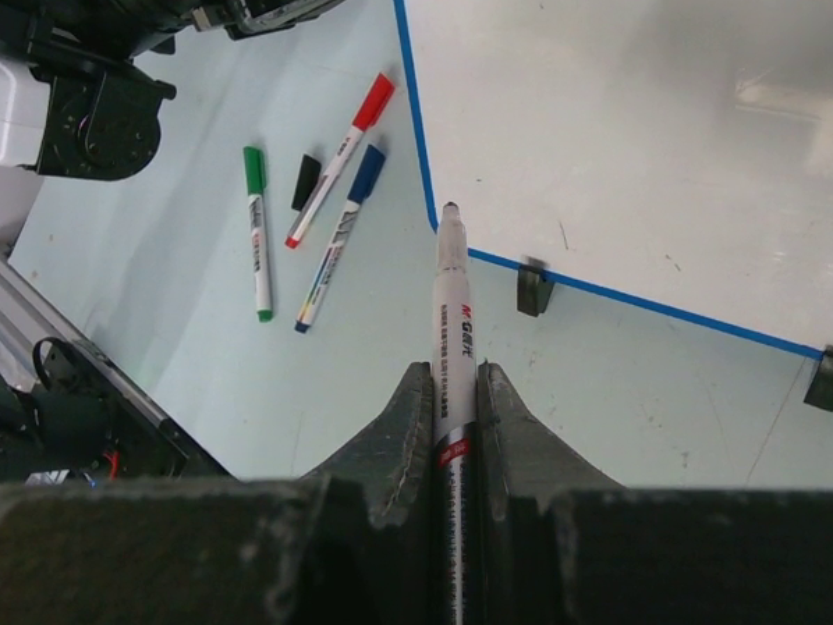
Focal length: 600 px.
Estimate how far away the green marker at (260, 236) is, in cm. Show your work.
Real size ≈ 13.9 cm
Edge pixels: (253, 147), (267, 321)
Size in pixels = √((267 − 253)² + (321 − 147)²) = 175 px
Depth = focal length × real size / size in pixels = 600 × 13.9 / 175 = 47.7 cm
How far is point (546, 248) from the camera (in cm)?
34.0
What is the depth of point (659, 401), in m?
0.323
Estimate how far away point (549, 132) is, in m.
0.294
